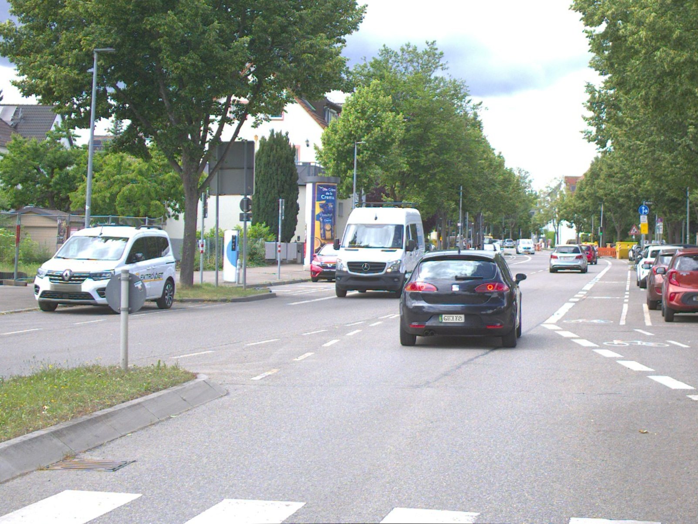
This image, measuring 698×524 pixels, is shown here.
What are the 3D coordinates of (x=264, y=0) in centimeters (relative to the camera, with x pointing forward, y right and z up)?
(3975, -225, 691)

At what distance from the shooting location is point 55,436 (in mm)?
10543

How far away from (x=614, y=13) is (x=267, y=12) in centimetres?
1132

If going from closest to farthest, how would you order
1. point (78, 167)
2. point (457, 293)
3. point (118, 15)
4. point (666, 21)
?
point (457, 293) < point (666, 21) < point (118, 15) < point (78, 167)

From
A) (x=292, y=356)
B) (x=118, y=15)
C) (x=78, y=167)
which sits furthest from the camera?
(x=78, y=167)

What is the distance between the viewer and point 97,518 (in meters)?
8.20

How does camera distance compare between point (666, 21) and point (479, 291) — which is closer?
point (479, 291)

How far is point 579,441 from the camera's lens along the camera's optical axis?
37.6 feet

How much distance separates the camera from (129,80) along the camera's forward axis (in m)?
37.9

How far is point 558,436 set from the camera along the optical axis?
11.7 meters

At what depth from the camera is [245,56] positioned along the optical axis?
120 feet

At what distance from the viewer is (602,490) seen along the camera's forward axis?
30.5 feet

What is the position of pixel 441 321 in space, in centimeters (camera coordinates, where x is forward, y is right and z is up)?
(2089, 129, -82)

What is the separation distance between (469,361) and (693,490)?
32.4ft

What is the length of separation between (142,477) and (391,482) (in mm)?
1602

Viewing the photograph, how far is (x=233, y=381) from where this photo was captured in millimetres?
15952

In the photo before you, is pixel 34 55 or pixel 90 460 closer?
pixel 90 460

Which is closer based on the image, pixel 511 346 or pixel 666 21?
pixel 511 346

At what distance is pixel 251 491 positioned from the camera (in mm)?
9081

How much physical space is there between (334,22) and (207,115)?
410 centimetres

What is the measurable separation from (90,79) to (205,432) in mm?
27006

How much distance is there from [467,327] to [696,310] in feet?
34.2

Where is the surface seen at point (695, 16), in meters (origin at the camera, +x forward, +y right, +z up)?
(30.45, 7.08, 4.99)
